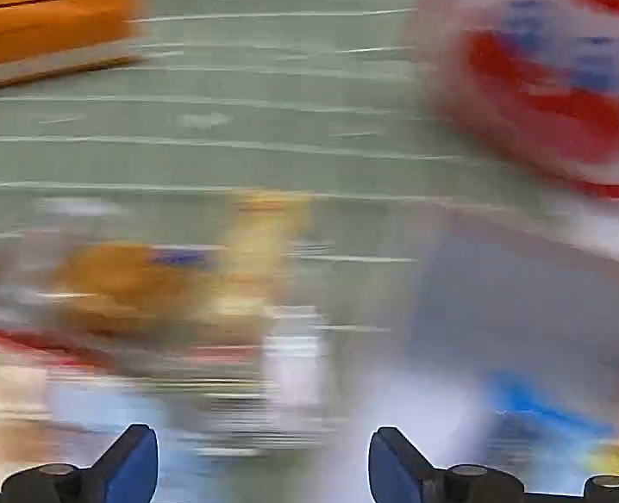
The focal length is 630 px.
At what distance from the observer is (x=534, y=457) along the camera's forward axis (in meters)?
0.236

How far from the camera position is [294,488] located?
238 millimetres

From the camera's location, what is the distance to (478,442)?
0.820 feet

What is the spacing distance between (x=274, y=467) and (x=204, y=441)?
3.0 centimetres

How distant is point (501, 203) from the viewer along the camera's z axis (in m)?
0.371

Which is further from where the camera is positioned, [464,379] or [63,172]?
[63,172]

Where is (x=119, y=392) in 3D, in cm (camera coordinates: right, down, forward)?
(-7.0, 5.2, 22.9)

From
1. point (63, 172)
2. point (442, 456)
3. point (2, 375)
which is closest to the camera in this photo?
point (2, 375)

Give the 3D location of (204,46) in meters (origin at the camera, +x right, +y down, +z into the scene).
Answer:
(-0.081, -0.164, 0.491)

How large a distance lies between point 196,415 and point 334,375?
6.5 centimetres

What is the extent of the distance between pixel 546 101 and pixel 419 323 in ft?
0.556

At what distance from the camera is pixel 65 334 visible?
266 mm

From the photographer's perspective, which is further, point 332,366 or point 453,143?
point 453,143

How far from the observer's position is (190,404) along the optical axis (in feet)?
0.817

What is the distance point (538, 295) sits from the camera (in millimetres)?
275

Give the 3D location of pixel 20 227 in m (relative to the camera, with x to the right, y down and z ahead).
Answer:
(-0.160, -0.015, 0.334)

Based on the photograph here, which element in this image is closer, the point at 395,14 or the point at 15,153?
the point at 15,153

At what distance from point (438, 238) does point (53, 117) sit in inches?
11.25

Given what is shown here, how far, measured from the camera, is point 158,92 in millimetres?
440

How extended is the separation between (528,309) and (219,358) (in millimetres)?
139

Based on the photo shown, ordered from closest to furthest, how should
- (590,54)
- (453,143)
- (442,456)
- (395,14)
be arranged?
(442,456) → (590,54) → (453,143) → (395,14)

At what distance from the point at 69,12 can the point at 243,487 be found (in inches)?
14.41

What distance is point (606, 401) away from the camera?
27.3 centimetres
